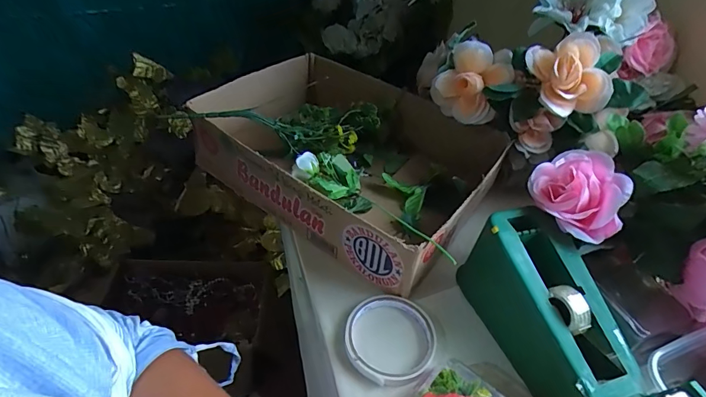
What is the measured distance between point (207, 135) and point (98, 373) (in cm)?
31.2

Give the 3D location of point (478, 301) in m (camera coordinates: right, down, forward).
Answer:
(0.127, 0.104, 0.405)

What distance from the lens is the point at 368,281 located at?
43.7 cm

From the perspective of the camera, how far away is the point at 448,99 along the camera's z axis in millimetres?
521

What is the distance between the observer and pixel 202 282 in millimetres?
1036

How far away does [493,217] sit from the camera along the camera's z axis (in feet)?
1.240

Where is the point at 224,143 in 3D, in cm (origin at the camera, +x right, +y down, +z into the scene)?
(-15.8, -6.8, 49.5)

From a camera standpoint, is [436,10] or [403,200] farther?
[436,10]

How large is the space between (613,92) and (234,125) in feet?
1.558

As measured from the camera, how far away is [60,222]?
43.60 inches

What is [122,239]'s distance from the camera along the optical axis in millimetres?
1081

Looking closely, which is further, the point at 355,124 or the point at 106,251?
the point at 106,251

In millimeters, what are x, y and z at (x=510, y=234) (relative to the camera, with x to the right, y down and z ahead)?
(147, 34, 375)

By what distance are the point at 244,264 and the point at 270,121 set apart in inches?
25.07

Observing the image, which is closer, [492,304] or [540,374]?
[540,374]

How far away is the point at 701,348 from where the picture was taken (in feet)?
1.234

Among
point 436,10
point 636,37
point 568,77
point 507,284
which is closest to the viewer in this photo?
point 507,284

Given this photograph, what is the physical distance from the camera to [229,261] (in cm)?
106.7

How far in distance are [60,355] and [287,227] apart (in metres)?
0.280

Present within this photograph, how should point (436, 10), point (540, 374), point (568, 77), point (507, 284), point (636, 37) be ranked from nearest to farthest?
point (540, 374), point (507, 284), point (568, 77), point (636, 37), point (436, 10)

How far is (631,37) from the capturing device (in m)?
0.476

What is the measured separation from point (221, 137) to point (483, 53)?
0.337 meters
